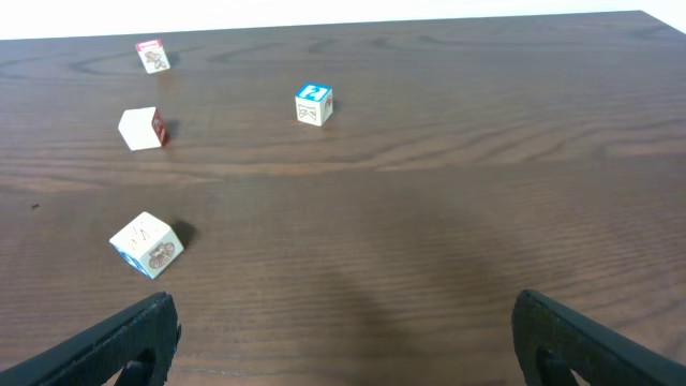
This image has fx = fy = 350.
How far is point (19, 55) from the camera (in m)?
0.502
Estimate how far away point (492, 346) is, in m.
0.214
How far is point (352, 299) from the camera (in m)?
0.237
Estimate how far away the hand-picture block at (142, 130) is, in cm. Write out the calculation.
Actual size ~ 4.0 cm
Edge pixels: (139, 108), (145, 148)
Apparent size = sqrt((145 - 139)**2 + (148 - 108)**2) = 40 px
Distance = focal length * actual size / apparent size = 350 * 4.0 / 40 = 35.0 cm
